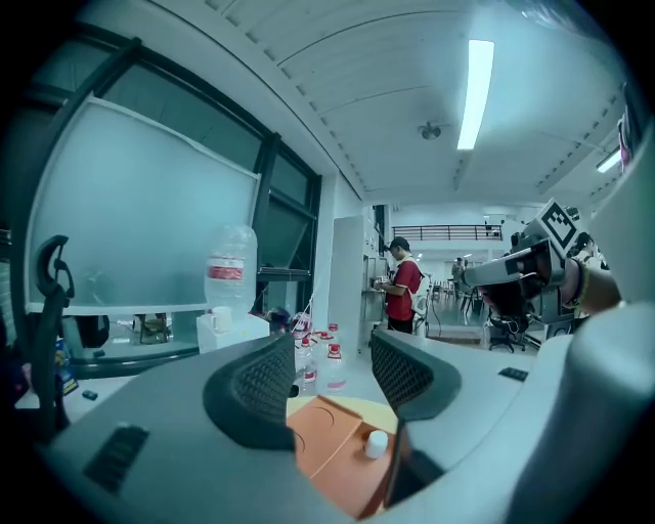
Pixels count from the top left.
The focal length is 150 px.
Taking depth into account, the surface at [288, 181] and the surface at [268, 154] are 0.51 metres apart.
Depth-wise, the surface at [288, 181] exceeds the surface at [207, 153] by 0.97 metres.
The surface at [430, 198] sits 2.47 metres from the camera.
